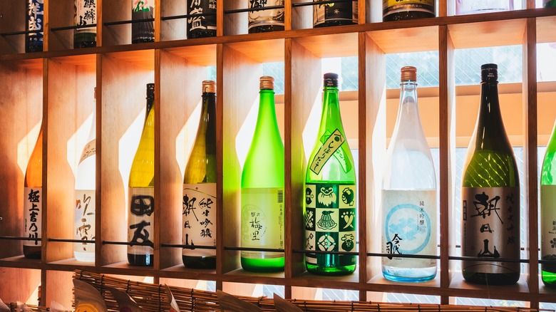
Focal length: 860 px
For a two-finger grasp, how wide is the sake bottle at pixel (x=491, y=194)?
0.10 m
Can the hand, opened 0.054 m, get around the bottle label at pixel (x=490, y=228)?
nope
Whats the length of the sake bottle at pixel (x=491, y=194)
0.40 m
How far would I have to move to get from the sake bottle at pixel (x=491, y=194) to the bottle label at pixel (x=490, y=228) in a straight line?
0.06 m
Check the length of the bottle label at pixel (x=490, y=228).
0.15 m
